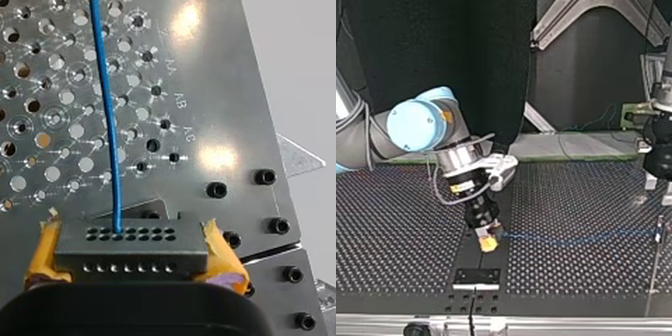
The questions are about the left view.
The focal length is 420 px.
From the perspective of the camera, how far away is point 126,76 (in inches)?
9.50

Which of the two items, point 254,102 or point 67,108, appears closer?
point 67,108

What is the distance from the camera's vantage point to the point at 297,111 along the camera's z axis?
0.276 m

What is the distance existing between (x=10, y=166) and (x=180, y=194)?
3.87 inches

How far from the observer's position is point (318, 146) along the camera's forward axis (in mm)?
280

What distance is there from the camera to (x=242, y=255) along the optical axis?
25.5 centimetres

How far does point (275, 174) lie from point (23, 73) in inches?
6.14

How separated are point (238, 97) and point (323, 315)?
0.150m

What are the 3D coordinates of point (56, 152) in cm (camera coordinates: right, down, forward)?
(-6.3, -0.9, 23.4)

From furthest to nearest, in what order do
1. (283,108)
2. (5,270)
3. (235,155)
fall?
(283,108) → (235,155) → (5,270)

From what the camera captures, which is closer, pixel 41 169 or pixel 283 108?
pixel 41 169

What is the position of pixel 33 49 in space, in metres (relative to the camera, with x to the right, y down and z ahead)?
(-0.076, -0.067, 0.234)

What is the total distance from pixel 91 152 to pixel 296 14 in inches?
5.94

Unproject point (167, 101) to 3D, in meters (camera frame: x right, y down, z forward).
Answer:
(-0.001, -0.038, 0.246)

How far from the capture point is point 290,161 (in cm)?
27.6

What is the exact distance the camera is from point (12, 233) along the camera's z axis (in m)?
0.230

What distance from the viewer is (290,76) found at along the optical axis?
0.896 ft

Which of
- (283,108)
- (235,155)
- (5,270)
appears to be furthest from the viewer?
(283,108)

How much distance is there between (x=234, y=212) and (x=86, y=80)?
0.378 ft

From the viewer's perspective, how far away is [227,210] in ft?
0.830

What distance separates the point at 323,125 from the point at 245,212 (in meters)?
0.078

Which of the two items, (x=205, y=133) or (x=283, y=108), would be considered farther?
(x=283, y=108)

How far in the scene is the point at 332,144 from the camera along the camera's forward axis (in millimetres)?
282
